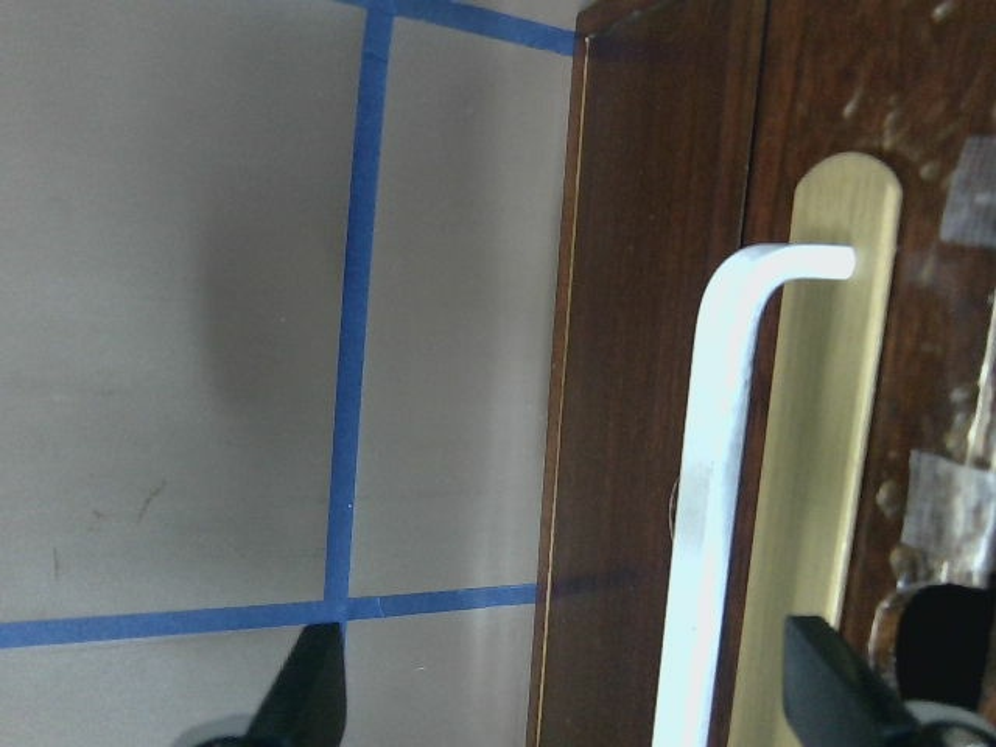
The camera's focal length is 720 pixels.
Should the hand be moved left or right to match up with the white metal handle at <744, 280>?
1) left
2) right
2
